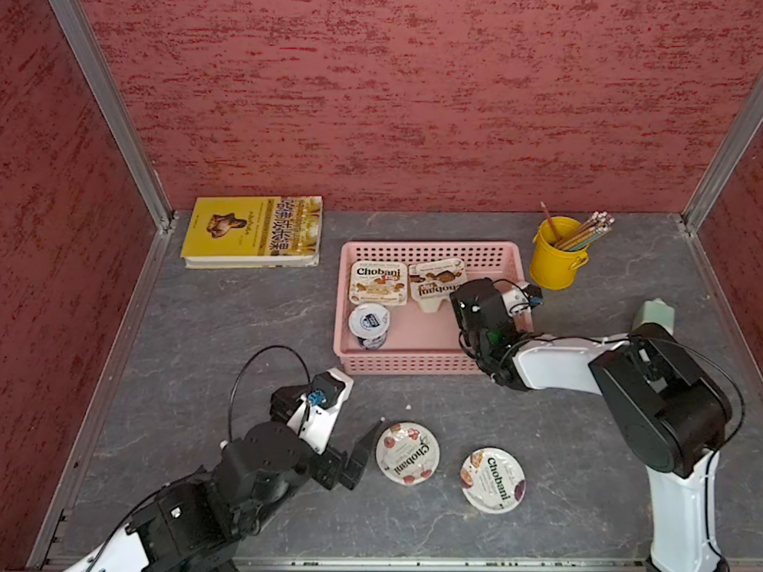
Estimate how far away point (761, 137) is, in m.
1.051
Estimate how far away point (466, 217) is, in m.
1.235
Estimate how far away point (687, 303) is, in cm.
109.6
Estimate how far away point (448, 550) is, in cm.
80.6
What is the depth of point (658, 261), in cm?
116.3
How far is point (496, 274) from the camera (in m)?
1.114
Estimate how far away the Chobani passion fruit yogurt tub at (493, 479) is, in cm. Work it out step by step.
Physical size ≈ 10.0 cm
Edges: (493, 443), (493, 515)
Size in pixels = 515 - 443 = 72 px
Focal length ≈ 560 px
Distance = focal length · physical size / size in pixels = 560 · 10.0 / 72 = 77.8 cm
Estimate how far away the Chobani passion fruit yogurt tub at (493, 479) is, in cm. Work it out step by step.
Physical size ≈ 10.0 cm
Edges: (459, 479), (527, 479)
Size in pixels = 527 - 459 = 68 px
Distance = focal length · physical size / size in pixels = 560 · 10.0 / 68 = 82.4 cm
